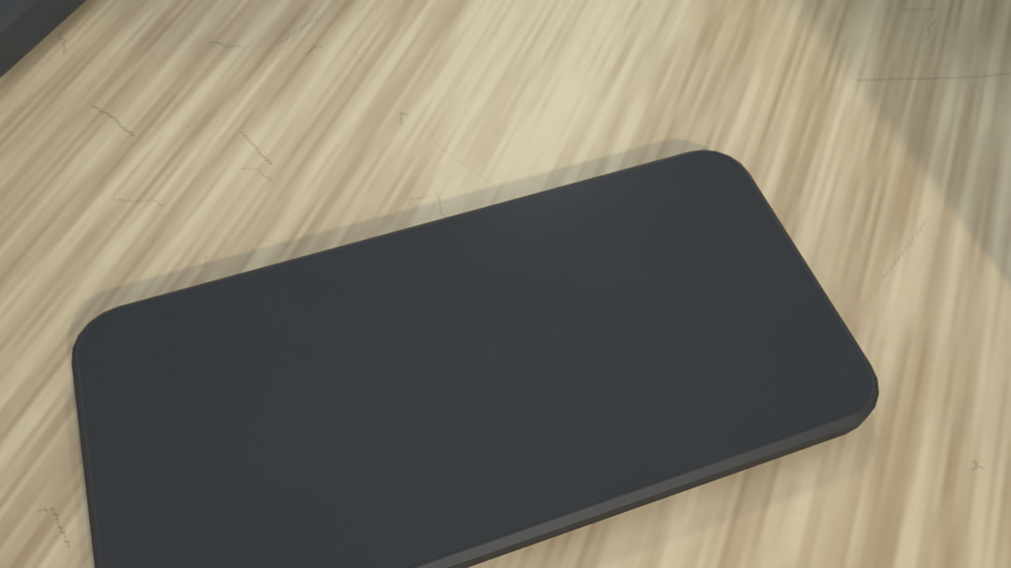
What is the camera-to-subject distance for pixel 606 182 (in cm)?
21.6

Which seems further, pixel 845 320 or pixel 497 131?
pixel 497 131

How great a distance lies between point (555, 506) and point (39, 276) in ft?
0.430

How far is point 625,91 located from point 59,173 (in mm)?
148

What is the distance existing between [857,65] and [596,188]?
0.303 ft

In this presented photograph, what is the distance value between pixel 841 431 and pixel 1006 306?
0.191 feet

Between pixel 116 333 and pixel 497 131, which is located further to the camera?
pixel 497 131

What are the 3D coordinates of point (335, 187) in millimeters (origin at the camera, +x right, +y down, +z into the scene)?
(-43, -24, 224)

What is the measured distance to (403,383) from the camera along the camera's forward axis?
0.187 meters

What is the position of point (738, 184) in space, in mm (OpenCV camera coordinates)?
(56, -24, 217)

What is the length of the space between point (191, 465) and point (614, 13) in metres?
0.170

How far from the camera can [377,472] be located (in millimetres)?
177

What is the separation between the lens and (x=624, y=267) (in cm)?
20.3

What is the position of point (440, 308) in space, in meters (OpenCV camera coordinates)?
(-0.014, 0.005, 0.197)

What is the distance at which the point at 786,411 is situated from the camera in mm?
185

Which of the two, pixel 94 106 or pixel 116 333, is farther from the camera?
pixel 94 106

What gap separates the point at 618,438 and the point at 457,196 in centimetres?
7.6

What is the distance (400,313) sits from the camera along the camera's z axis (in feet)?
0.643

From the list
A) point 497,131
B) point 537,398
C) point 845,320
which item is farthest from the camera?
point 497,131

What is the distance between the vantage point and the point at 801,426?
184mm

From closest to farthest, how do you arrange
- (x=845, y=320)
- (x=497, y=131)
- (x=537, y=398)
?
(x=537, y=398) → (x=845, y=320) → (x=497, y=131)

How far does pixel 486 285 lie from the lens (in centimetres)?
20.0

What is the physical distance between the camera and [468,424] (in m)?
0.182
